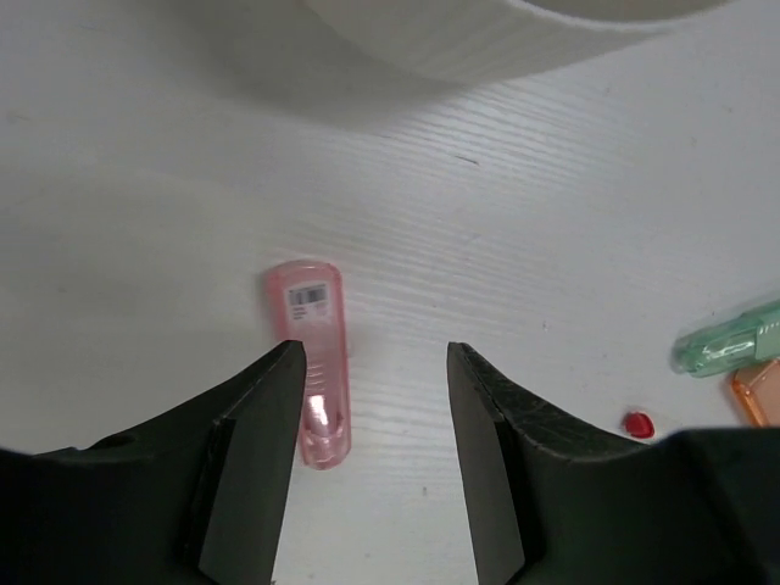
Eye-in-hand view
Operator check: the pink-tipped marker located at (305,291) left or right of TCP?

left

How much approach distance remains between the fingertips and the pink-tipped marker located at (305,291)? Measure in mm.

36 millimetres

